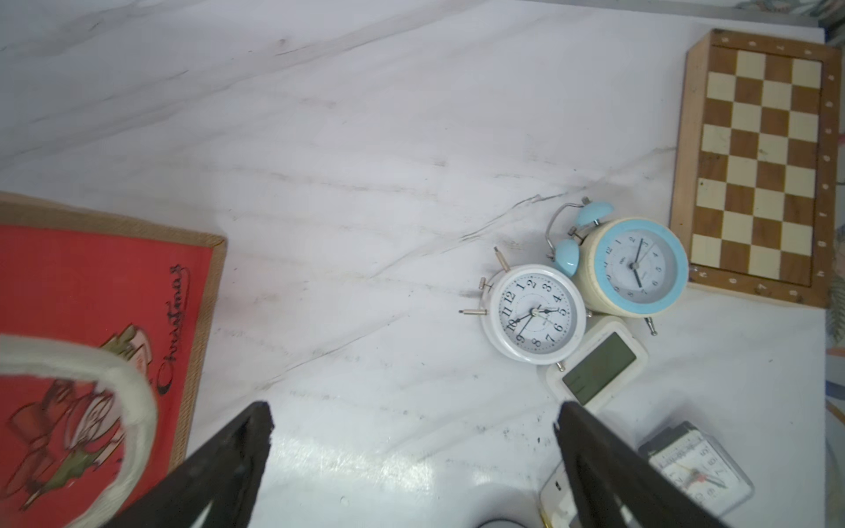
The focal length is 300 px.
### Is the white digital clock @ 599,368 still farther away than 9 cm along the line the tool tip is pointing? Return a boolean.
true

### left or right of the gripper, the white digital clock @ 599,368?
That's right.

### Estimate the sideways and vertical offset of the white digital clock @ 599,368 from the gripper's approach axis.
Move 16.9 cm right and 12.0 cm down.

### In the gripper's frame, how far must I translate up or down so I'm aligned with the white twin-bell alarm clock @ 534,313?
Go 7.6 cm down.

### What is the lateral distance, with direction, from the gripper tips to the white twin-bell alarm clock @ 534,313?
Around 10.7 cm right.

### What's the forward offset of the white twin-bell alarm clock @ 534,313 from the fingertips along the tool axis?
15.2 cm or so.

